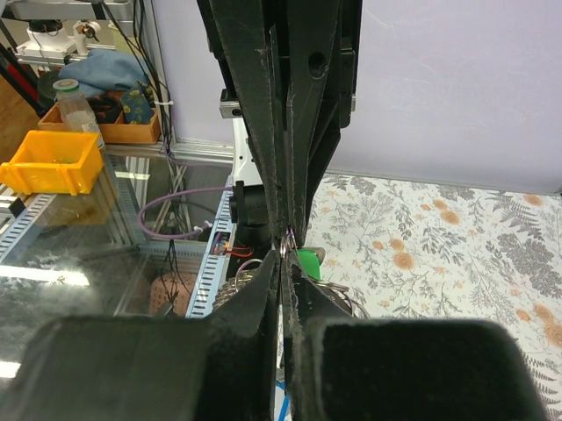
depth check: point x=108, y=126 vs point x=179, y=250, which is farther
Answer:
point x=108, y=126
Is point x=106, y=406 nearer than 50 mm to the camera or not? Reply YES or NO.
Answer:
YES.
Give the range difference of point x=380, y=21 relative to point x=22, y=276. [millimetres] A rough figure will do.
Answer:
84
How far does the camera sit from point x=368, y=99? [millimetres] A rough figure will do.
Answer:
754
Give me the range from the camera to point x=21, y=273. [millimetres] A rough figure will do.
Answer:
564
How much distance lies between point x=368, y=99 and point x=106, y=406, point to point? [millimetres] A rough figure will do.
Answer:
799
